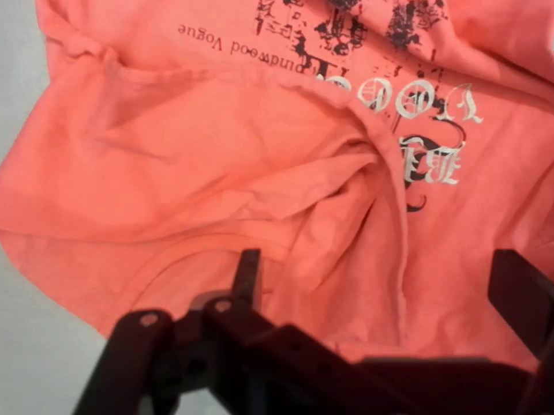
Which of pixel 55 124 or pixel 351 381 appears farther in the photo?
pixel 55 124

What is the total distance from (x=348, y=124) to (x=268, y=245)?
0.101m

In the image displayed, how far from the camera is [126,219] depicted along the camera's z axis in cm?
30.2

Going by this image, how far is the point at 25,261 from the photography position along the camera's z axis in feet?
1.070

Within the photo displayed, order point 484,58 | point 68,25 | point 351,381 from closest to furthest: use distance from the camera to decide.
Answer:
point 351,381 < point 484,58 < point 68,25

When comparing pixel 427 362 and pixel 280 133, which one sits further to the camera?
pixel 280 133

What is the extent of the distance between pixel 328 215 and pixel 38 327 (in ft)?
0.853

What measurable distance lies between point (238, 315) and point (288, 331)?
0.062ft

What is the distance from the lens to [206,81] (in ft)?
0.946

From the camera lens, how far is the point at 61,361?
365 millimetres

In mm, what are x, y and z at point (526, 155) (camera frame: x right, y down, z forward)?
(168, -35, 280)

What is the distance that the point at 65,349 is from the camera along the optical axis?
0.362 meters

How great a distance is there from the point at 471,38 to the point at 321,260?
0.170 meters

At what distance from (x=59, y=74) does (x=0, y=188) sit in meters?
0.090

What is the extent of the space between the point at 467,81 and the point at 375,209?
0.103 m

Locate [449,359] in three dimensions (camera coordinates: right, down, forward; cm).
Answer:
(4.0, 3.5, 9.7)

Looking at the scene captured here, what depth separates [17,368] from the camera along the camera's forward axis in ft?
1.220

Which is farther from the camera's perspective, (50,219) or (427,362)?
(50,219)

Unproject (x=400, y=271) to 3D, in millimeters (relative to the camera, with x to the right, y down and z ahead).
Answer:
(82, 42, 279)

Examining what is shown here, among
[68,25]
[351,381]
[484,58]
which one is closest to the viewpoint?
[351,381]

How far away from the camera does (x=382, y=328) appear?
296 mm

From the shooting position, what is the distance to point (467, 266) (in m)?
0.297

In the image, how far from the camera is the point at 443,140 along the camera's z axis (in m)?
0.284
